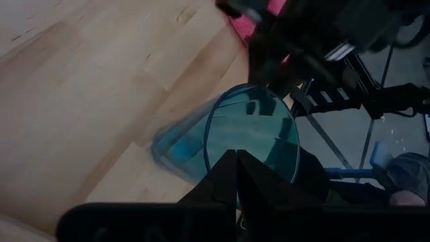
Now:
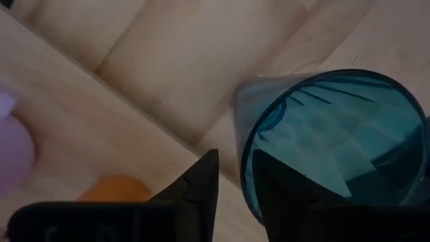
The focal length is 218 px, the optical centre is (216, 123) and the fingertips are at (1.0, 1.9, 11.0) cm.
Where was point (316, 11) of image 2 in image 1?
[173, 89]
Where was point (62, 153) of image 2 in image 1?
out of view
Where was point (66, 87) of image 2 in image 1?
out of view
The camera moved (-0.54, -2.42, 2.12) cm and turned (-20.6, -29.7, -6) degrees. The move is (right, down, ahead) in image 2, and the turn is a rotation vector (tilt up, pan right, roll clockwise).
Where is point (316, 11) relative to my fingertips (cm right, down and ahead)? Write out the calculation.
Match in image 1: (173, 89)
Lens distortion: small, but the shift is too small to rely on once the turn is undone
Depth by eye ≈ 23.2 cm
Right of the camera = (x − centre x) × depth / focal length = (316 − 216) × 23.2 / 218 = 10.6 cm
Down from the camera = (y − centre y) × depth / focal length = (11 − 123) × 23.2 / 218 = -11.9 cm
Offset = (right, down, depth) − fingertips = (10.6, -11.9, 23.2) − (1.0, 1.9, 11.0) = (9.6, -13.8, 12.2) cm
Would the fingertips close on that exact spot? no
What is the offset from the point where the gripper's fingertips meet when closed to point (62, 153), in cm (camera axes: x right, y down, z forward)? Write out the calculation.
Match in image 1: out of view, so can't triangulate
Depth by eye ≈ 21.3 cm
Right of the camera ≈ -15.2 cm
Down from the camera ≈ 3.0 cm
Offset = (right, down, depth) − fingertips = (-15.2, 3.0, 21.3) − (1.0, 1.9, 11.0) = (-16.2, 1.1, 10.3) cm
Would the fingertips close on that exact spot? no
